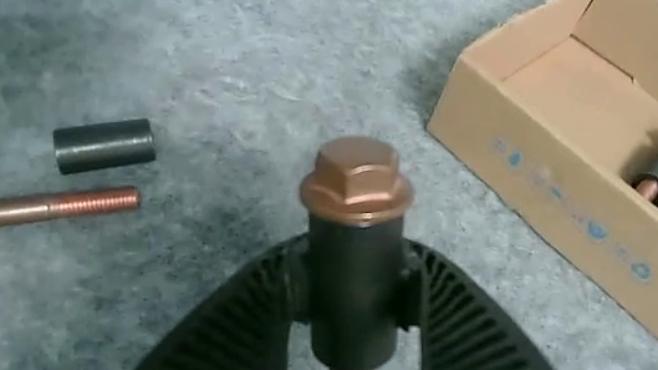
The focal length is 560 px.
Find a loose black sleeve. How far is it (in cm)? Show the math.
Pixel: (105, 145)
Edge pixels: (101, 123), (107, 167)
Span in the image = √((107 − 101)² + (167 − 123)²) = 44 px
True span ≈ 1.7 cm
Depth = focal length × true span / span in the image = 560 × 1.7 / 44 = 21.6 cm
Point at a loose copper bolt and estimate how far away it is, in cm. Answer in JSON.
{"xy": [55, 209], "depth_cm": 20.3}
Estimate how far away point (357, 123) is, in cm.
27.2
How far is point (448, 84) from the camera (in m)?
0.256
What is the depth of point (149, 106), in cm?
24.6
